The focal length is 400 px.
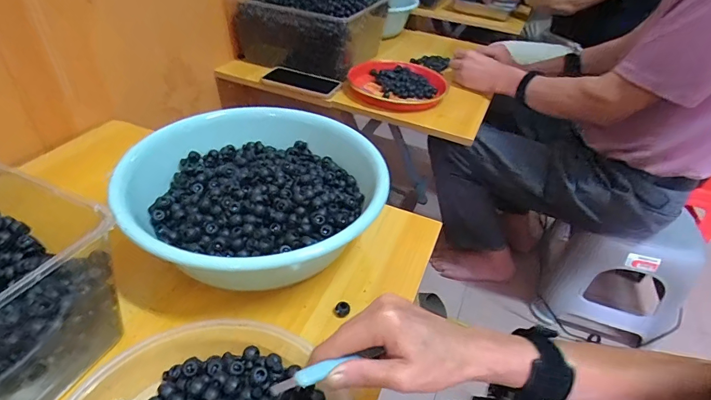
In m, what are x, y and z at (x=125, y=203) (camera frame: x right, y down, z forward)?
(-0.224, 0.004, 0.394)

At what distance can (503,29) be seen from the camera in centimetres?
133.6

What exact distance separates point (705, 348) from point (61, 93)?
94.80 inches

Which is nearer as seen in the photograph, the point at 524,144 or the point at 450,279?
the point at 524,144

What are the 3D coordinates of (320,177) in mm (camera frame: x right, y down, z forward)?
(-46, -30, 532)

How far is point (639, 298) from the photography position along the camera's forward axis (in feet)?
3.771

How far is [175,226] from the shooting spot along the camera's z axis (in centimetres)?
45.7

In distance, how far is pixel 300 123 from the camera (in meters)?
0.580

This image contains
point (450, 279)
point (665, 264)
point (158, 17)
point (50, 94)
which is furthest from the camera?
point (450, 279)

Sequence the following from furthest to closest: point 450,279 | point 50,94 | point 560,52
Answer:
point 560,52
point 450,279
point 50,94

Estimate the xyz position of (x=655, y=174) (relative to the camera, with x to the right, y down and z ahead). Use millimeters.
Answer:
(570, -49, 767)

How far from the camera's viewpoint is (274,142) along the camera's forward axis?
23.01 inches

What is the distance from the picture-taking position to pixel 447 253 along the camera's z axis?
3.653ft

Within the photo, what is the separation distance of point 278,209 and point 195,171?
0.500 feet

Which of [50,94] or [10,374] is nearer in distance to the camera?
[10,374]

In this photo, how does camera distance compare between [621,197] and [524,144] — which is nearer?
[621,197]

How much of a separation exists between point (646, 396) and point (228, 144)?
531 mm

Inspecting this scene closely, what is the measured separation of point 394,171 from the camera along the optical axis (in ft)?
4.356

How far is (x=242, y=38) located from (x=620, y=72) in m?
0.756

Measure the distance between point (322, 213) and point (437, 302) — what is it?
636 mm

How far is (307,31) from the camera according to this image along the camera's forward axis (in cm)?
82.3

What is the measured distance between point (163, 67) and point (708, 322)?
2.227m

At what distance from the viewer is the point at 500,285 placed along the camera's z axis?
1.105 m
